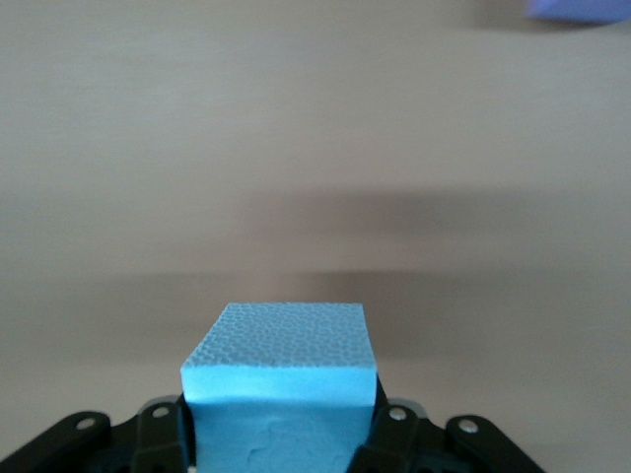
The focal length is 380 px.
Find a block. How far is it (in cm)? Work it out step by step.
Location: (279, 379)
Edge pixels: (183, 387), (376, 387)
Size in the image = 376 - 183 = 193 px
True size ~ 6.1 cm
Depth = focal length * true size / size in the image = 380 * 6.1 / 193 = 12.0 cm
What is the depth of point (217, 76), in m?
0.241
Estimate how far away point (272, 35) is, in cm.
23.6
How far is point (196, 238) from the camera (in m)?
0.267
